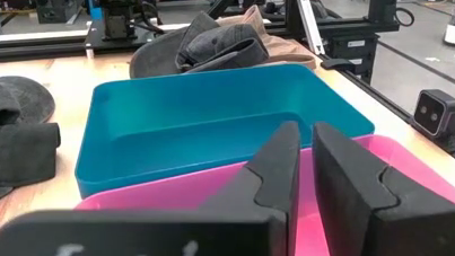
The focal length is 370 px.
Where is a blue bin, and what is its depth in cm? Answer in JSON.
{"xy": [176, 124], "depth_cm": 46.6}
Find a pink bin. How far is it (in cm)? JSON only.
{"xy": [174, 193], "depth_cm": 27.0}
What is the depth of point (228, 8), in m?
0.866
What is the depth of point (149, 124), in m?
0.453
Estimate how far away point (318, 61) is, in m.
0.737
